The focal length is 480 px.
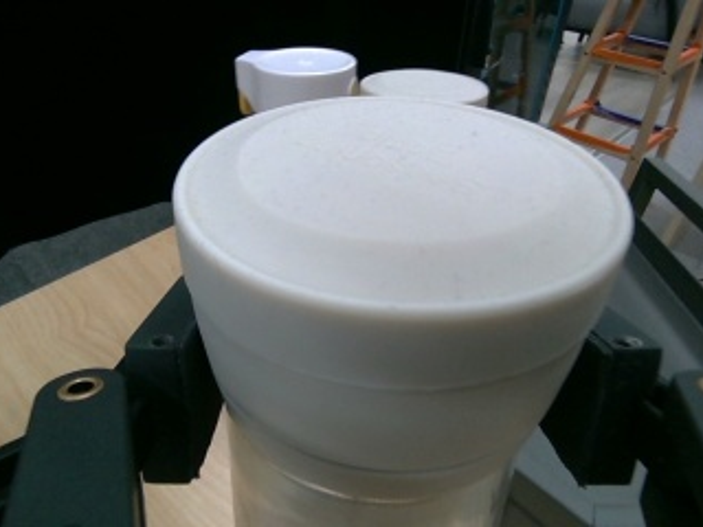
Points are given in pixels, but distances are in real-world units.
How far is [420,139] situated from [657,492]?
0.203ft

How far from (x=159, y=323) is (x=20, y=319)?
504mm

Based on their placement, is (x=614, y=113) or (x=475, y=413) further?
(x=614, y=113)

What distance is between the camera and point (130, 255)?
566 mm

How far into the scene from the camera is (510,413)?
0.06 metres

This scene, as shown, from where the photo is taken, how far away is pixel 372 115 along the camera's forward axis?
79mm

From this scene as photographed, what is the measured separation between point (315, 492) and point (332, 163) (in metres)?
0.05

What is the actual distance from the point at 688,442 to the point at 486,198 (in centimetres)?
3.9

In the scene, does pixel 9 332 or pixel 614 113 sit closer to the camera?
pixel 9 332

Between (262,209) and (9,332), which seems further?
(9,332)

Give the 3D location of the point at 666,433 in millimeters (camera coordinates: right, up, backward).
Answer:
(44, -24, -68)

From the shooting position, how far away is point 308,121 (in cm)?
7.6

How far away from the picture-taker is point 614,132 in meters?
2.54

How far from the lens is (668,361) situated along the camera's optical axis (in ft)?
0.90

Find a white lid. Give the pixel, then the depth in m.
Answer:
(403,207), 0.060 m

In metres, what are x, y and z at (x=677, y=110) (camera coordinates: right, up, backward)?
(1.294, 0.607, -1.950)

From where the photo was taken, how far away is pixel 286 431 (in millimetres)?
63

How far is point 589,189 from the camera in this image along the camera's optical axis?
0.213ft
